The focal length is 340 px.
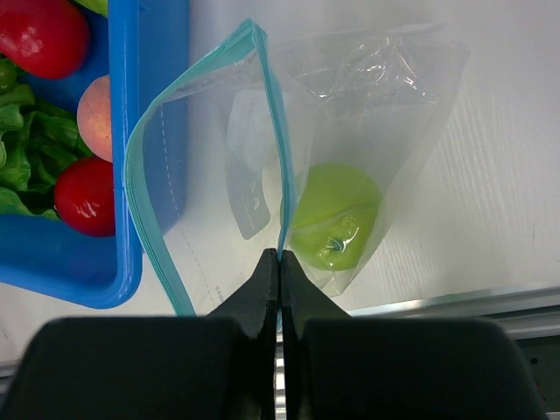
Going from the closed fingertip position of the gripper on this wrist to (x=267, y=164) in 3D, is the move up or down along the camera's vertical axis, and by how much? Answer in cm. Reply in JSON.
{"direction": "up", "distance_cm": 6.4}

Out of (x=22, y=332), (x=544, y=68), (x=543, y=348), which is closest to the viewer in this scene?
(x=544, y=68)

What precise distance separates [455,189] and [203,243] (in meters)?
0.248

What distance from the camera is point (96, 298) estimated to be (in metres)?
0.253

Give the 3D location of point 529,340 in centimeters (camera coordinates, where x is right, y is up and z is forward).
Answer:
(21.9, -11.3, 30.1)

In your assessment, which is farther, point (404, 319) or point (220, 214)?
point (220, 214)

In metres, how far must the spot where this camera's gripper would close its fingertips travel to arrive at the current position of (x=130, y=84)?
0.147

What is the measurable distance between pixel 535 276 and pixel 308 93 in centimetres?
25.0

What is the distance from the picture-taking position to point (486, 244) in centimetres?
29.4

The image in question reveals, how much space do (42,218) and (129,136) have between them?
0.205 m

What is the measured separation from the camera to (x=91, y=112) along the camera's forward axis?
0.883 feet

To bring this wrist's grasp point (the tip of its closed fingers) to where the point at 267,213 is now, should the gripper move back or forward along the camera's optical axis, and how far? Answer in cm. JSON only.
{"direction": "forward", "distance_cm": 17.8}

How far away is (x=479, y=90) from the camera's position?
0.876 feet

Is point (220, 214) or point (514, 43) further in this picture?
point (220, 214)

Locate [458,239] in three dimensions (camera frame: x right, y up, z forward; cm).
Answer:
(15.3, -2.2, 29.8)

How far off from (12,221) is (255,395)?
1.259ft

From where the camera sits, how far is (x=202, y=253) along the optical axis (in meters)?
0.367

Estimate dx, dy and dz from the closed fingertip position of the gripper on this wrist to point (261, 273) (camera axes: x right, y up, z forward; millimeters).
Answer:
(-6, 0, -37)

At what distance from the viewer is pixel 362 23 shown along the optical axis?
275mm

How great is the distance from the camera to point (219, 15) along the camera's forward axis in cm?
30.1

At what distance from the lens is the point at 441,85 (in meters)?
0.273

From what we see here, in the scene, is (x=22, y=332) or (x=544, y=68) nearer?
(x=544, y=68)

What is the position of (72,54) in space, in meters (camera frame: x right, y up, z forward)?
(-0.188, 0.141, 0.301)

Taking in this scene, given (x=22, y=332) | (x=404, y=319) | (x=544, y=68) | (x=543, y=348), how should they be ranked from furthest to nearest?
(x=22, y=332), (x=543, y=348), (x=544, y=68), (x=404, y=319)

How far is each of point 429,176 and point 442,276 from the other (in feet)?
0.304

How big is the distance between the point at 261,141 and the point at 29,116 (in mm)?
210

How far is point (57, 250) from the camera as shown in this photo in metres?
0.297
